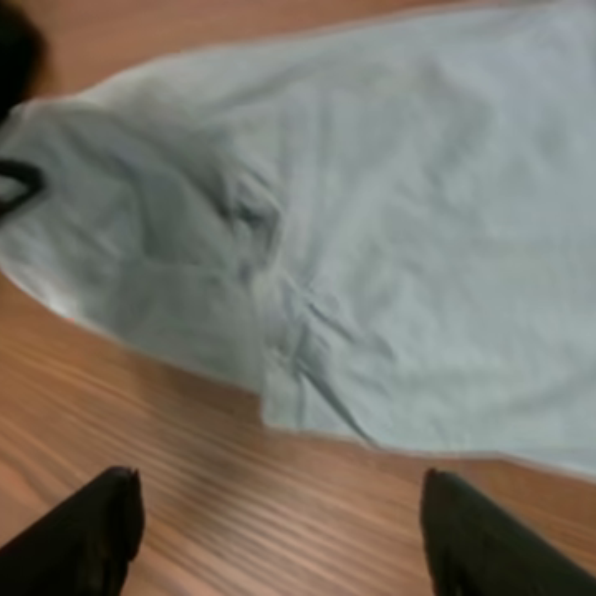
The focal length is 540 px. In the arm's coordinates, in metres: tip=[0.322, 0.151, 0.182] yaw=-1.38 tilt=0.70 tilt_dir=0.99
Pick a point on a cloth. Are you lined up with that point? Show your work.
Cloth: pixel (413, 216)
Spot straight below the gripper: (487, 381)
Error right in the image ≈ -0.037 m
Error up in the image ≈ 0.084 m
Image right, in the arm's axes = (cos(yaw), sin(yaw)) = (cos(-1.38), sin(-1.38)) = (0.190, -0.982)
Image up, in the arm's axes = (-sin(yaw), cos(yaw)) = (0.982, 0.190)
Move = error right × image right + error up × image up = -0.037 × (0.190, -0.982) + 0.084 × (0.982, 0.190) = (0.075, 0.052) m
Target = tip + move = (0.322, 0.151) + (0.075, 0.052) = (0.397, 0.203) m
Length of the move = √(0.075² + 0.052²) = 0.091 m
Lined up (within 0.02 m)? 0.091 ≥ 0.02, so no
